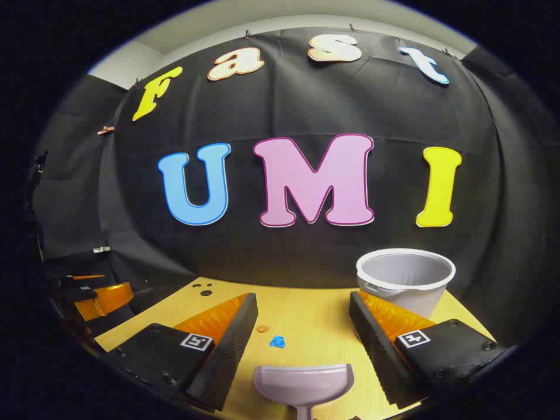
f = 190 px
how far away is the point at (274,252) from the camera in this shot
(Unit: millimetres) approximately 645 millimetres
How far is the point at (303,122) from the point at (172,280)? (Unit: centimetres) approximately 92.0 centimetres
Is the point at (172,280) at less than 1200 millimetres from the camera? yes
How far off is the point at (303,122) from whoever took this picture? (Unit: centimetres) approximately 50.0 centimetres
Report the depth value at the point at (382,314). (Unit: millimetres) approximately 90 millimetres
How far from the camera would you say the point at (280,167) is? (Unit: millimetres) approximately 548 millimetres
